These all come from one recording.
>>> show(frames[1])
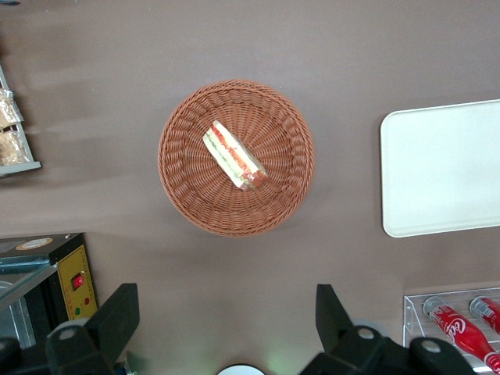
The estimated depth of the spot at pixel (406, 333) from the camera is 28 inches.
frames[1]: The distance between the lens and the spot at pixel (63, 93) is 23 inches.
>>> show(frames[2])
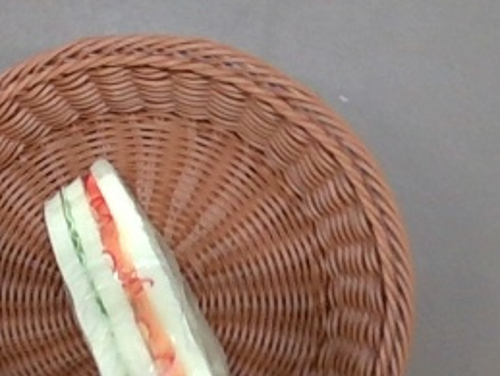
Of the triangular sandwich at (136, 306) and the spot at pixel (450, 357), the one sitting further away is the spot at pixel (450, 357).
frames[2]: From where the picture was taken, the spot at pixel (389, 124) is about 18 inches away.
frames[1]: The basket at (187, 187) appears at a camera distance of 24 inches.
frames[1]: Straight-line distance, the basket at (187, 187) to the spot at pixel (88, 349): 21 inches.
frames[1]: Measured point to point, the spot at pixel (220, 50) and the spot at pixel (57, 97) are 13 inches apart.
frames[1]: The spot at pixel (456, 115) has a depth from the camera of 24 inches.
